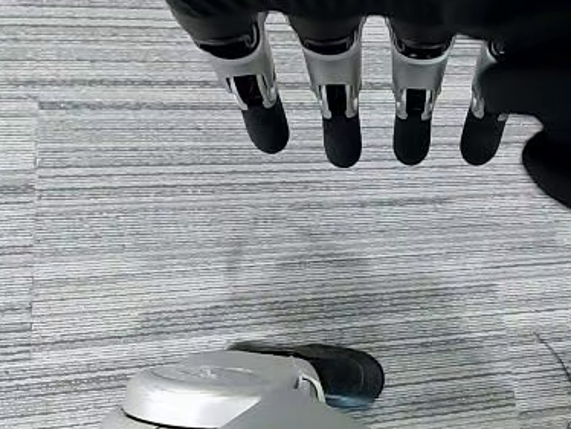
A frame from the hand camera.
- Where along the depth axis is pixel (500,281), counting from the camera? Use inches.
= 22.3
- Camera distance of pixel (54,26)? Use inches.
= 25.9
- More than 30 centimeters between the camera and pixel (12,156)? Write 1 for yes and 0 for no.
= 1
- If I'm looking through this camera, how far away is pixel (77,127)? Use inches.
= 24.5
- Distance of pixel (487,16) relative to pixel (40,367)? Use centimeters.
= 59.8
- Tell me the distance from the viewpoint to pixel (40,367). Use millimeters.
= 552
